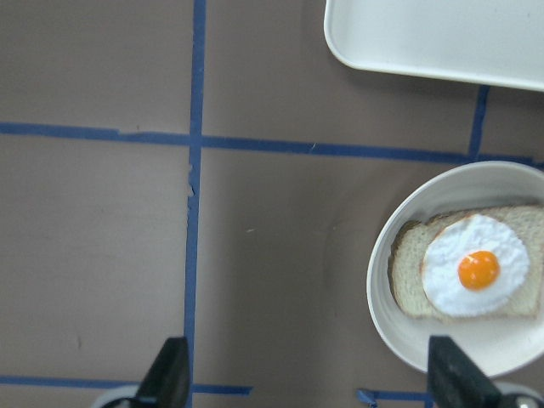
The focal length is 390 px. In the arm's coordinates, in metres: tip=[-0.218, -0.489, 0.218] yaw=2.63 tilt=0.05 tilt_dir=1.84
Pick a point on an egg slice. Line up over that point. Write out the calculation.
Egg slice: at (474, 263)
Where the gripper would land: (282, 237)
Offset right in the image ~ 0.159 m
Offset up in the image ~ -0.020 m
Image right, in the arm's axes = (cos(yaw), sin(yaw)) = (cos(2.63), sin(2.63)) = (-0.872, 0.490)
Image up, in the arm's axes = (-sin(yaw), cos(yaw)) = (-0.490, -0.872)
Move = offset right * image right + offset up * image up = 0.159 * (-0.872, 0.490) + (-0.020) * (-0.490, -0.872) = (-0.129, 0.095) m
New position = tip + move = (-0.218, -0.489) + (-0.129, 0.095) = (-0.347, -0.394) m
Distance to move = sqrt((-0.129)**2 + 0.095**2) = 0.160 m
Lined up already (within 0.02 m)? 0.160 >= 0.02, so no
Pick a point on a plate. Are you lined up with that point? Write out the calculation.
Plate: at (501, 346)
Where the gripper would land: (282, 237)
Offset right in the image ~ 0.204 m
Offset up in the image ~ -0.108 m
Image right, in the arm's axes = (cos(yaw), sin(yaw)) = (cos(2.63), sin(2.63)) = (-0.872, 0.490)
Image up, in the arm's axes = (-sin(yaw), cos(yaw)) = (-0.490, -0.872)
Move = offset right * image right + offset up * image up = 0.204 * (-0.872, 0.490) + (-0.108) * (-0.490, -0.872) = (-0.125, 0.194) m
New position = tip + move = (-0.218, -0.489) + (-0.125, 0.194) = (-0.343, -0.295) m
Distance to move = sqrt((-0.125)**2 + 0.194**2) = 0.231 m
Lined up (within 0.02 m)? 0.231 >= 0.02, so no
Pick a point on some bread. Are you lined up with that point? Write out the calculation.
Bread: at (524, 218)
Where the gripper would land: (282, 237)
Offset right in the image ~ 0.206 m
Offset up in the image ~ 0.016 m
Image right, in the arm's axes = (cos(yaw), sin(yaw)) = (cos(2.63), sin(2.63)) = (-0.872, 0.490)
Image up, in the arm's axes = (-sin(yaw), cos(yaw)) = (-0.490, -0.872)
Move = offset right * image right + offset up * image up = 0.206 * (-0.872, 0.490) + 0.016 * (-0.490, -0.872) = (-0.187, 0.087) m
New position = tip + move = (-0.218, -0.489) + (-0.187, 0.087) = (-0.405, -0.402) m
Distance to move = sqrt((-0.187)**2 + 0.087**2) = 0.206 m
Lined up (within 0.02 m)? 0.206 >= 0.02, so no
